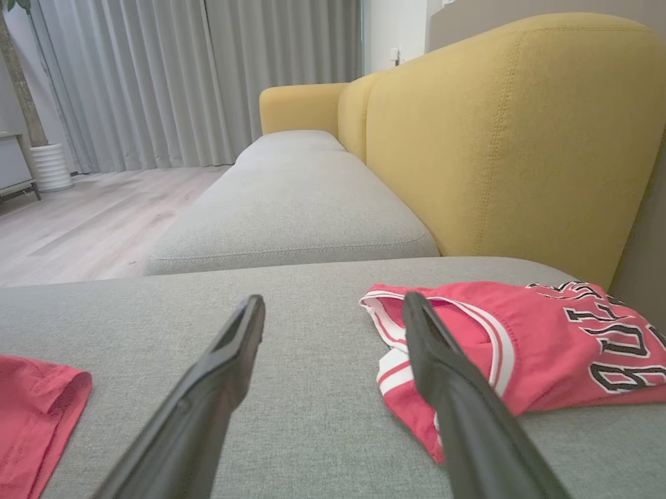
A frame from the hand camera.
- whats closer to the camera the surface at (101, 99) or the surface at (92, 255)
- The surface at (92, 255).
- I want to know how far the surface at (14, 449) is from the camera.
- 0.6 ft.
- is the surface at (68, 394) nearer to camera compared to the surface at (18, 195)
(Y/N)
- Y.
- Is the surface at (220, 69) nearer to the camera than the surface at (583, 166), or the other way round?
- The surface at (583, 166).
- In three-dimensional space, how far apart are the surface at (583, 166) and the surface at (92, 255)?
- 5.9 ft.
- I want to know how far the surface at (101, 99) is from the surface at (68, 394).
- 13.4 ft.
